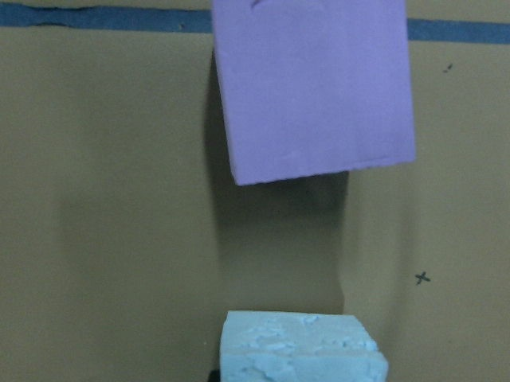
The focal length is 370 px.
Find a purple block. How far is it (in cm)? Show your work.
Location: (314, 73)
Edge pixels: (221, 92), (409, 79)
Span in the image = sqrt((409 - 221)^2 + (92 - 79)^2) = 188 px
Actual span ≈ 6.0 cm
Distance from the camera = focal length * actual span / span in the image = 370 * 6.0 / 188 = 11.8 cm
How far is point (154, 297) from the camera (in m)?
0.178
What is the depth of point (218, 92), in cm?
17.0
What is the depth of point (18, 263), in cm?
17.0
